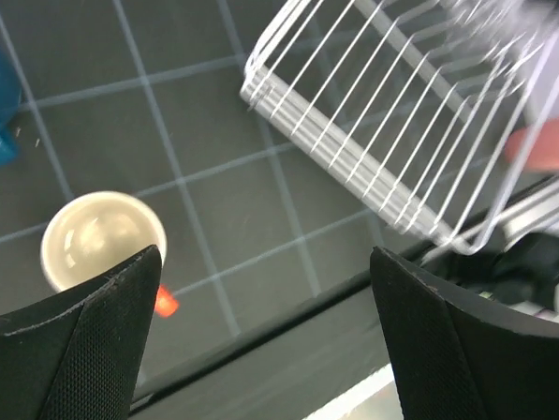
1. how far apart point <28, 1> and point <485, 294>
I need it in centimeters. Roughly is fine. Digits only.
59
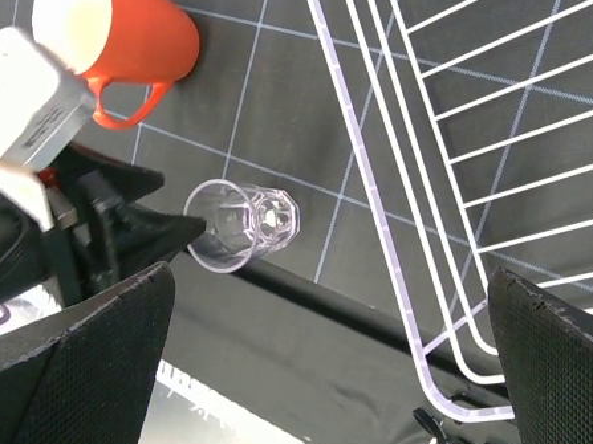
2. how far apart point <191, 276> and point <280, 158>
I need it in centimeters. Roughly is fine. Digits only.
14
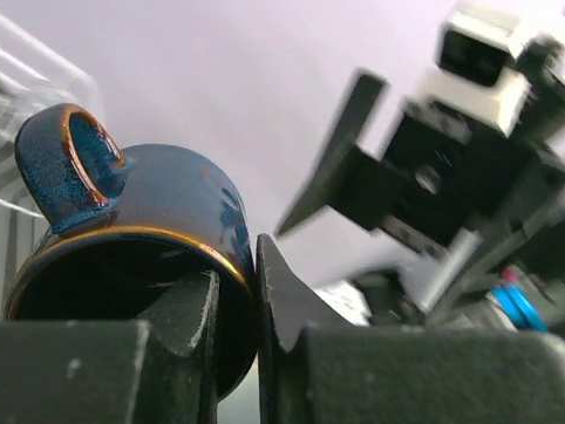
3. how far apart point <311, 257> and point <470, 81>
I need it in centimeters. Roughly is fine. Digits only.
60
